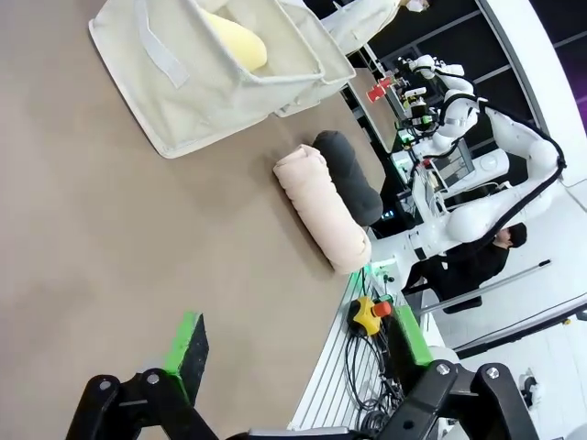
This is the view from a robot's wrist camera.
- Could you check which is nearer to the camera, the spot at (230, 133) or the spot at (386, 50)?
- the spot at (230, 133)
- Tell me how far into the scene the spot at (138, 219) sits, measured from the camera. Measure in millimetres. A rough figure will do. Don't use digits.
- two hundred eighty-seven millimetres
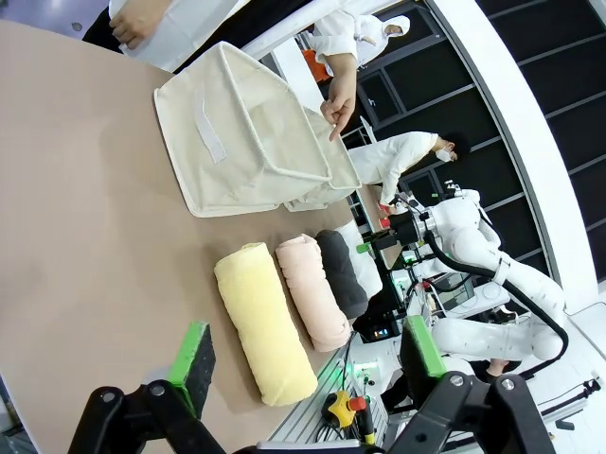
- Could you check which is nearer to the camera, the spot at (298, 108) or the spot at (369, 382)?
- the spot at (298, 108)
- Tell me how far into the scene the spot at (173, 163) sits, measured from the camera. Measure in millimetres. A rough figure will do. Don't use digits.
- four hundred fifty-five millimetres
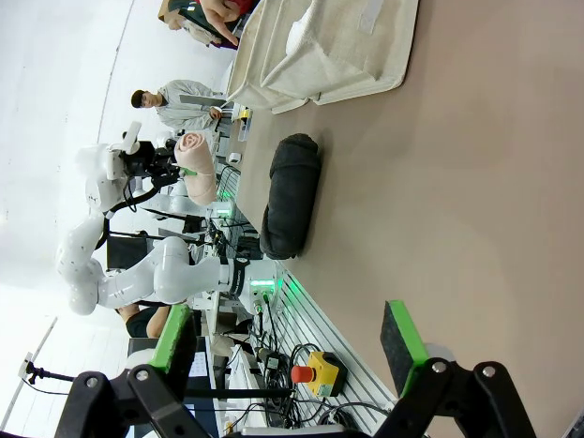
- Could you check which is nearer to the camera, the spot at (531, 226) or the spot at (34, 322)?
- the spot at (531, 226)
- Tell me how far into the scene the spot at (99, 71) sits, measured from the camera. Measure in millimetres. A rough figure will do. Don't use digits.
- four thousand seventy-five millimetres
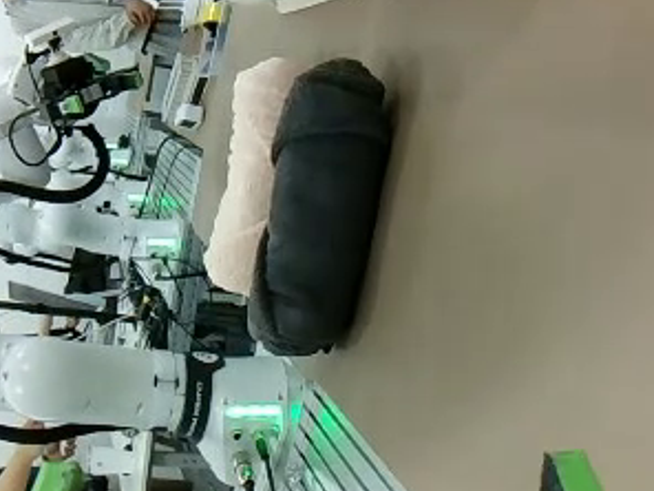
- Could you check which is nearer to the camera, the spot at (334, 383) or the spot at (442, 262)?
- the spot at (442, 262)
- Tell me how far into the scene the spot at (641, 251) sits, measured from the camera. Measure in millimetres. A rough figure will do. Don't use digits.
- three hundred fifteen millimetres
